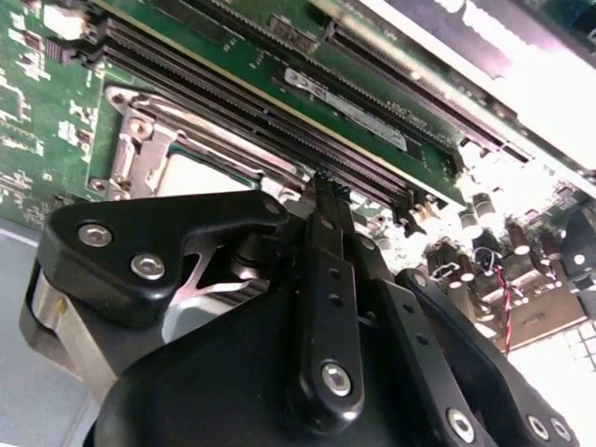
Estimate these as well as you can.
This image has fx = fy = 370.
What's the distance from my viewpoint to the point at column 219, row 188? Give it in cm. 16.5
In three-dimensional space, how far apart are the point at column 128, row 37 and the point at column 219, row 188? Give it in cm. 6.7
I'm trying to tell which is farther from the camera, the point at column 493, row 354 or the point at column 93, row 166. point at column 93, row 166
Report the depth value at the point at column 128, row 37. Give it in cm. 12.5
